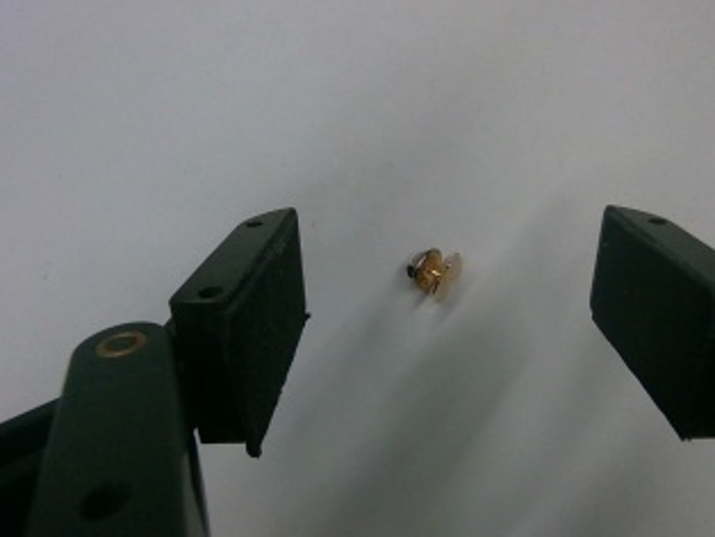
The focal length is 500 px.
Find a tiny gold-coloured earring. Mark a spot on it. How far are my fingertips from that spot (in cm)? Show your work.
Where the fingertips would meet: at (436, 242), depth ≈ 10.8 cm
Tiny gold-coloured earring: at (433, 269), depth ≈ 12.8 cm
Ahead = object depth - fingertip depth = 12.8 - 10.8 = 2.0 cm
Right of the fingertips ≈ 0.0 cm
Down from the fingertips ≈ 0.6 cm
Distance = sqrt(ahead^2 + right^2 + down^2) = sqrt(2.0^2 + 0.0^2 + 0.6^2) = 2.1 cm
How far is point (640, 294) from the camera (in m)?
0.090
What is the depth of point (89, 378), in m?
0.064
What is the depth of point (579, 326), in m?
0.130
